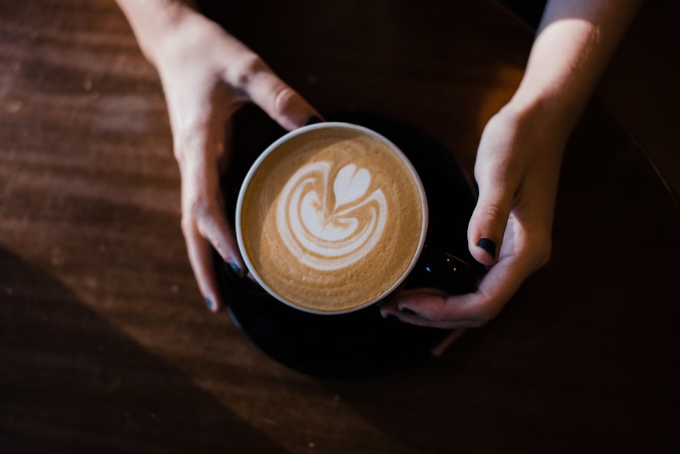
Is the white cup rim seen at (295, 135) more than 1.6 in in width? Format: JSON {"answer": true}
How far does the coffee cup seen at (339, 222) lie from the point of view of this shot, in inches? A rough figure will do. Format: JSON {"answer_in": 13}
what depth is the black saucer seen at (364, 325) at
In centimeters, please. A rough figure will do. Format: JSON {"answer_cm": 38}
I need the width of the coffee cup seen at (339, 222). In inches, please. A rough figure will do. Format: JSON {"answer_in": 4}
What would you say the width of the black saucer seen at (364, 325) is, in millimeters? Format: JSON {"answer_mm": 148}
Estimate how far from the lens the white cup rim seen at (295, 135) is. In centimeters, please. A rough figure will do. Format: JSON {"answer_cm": 34}
